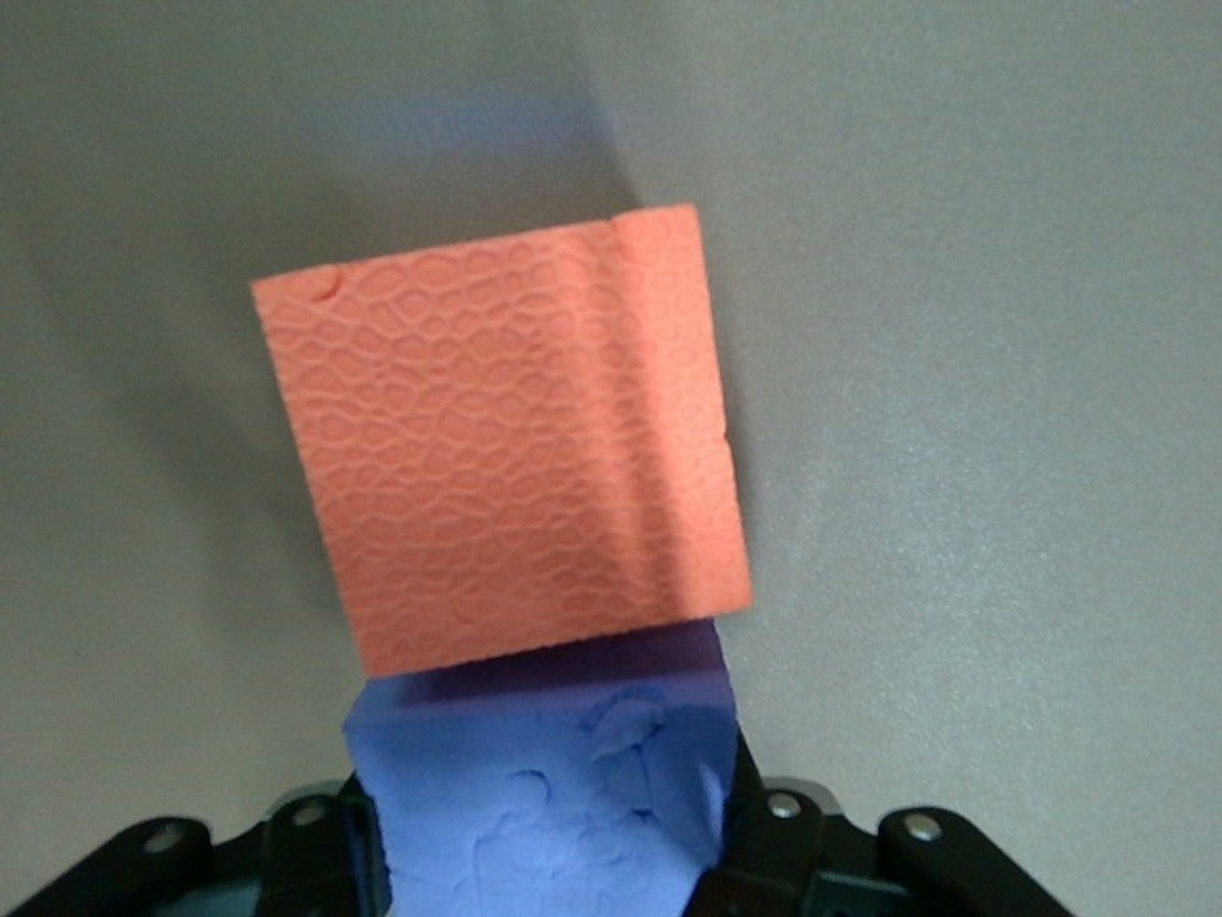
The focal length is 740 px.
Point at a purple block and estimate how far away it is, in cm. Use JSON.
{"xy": [545, 782], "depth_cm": 11.3}
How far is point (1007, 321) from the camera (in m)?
0.153
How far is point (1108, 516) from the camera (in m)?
0.162
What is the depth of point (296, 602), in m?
0.187
